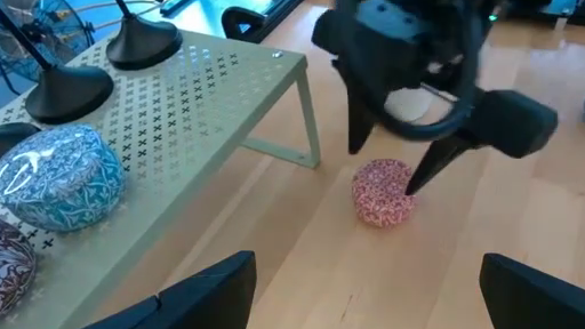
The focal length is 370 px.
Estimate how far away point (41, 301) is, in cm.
19.7
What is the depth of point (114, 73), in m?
0.32
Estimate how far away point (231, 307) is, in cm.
8.8
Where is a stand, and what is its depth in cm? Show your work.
Position in the image: (147, 41)
Edge pixels: (120, 68), (147, 20)
Size in pixels = √((147 - 120)² + (68 - 20)²) = 55 px
Actual size ≈ 5.0 cm
Distance = focal length · actual size / size in pixels = 370 · 5.0 / 55 = 33.6 cm
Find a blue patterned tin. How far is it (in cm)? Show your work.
Position in the image: (56, 177)
Edge pixels: (25, 140), (93, 222)
Size in pixels = √((93 - 25)² + (222 - 140)²) = 107 px
Actual size ≈ 6.1 cm
Distance = focal length · actual size / size in pixels = 370 · 6.1 / 107 = 21.1 cm
